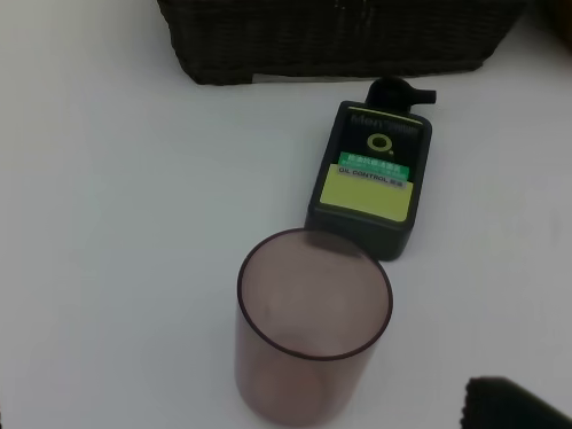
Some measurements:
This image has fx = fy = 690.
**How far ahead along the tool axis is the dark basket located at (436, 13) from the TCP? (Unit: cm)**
40.4 cm

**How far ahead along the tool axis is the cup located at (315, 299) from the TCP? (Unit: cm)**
21.9 cm

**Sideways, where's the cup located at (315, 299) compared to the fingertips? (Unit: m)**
0.053 m right

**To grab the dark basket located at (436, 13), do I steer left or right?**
Right

